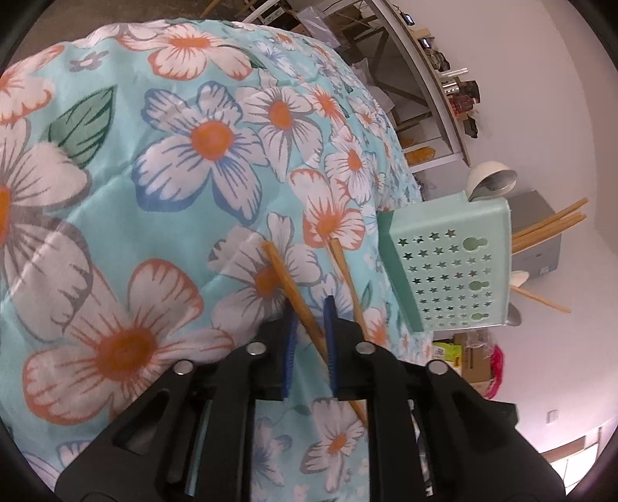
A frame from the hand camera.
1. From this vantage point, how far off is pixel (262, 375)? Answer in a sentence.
The camera sees pixel (262, 375) at a depth of 6.7 centimeters.
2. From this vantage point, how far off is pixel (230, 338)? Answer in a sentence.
Seen from the camera, pixel (230, 338) lies at a depth of 7.8 centimeters.
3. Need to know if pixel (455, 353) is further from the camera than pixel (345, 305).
Yes.
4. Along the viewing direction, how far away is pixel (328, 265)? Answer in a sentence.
The camera sees pixel (328, 265) at a depth of 13.5 centimeters.
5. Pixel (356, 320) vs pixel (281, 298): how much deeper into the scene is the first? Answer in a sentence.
The difference in camera distance, pixel (356, 320) minus pixel (281, 298), is 5.2 centimeters.
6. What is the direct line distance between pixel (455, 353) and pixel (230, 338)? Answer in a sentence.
From pixel (455, 353) to pixel (230, 338) it is 169.8 centimeters.
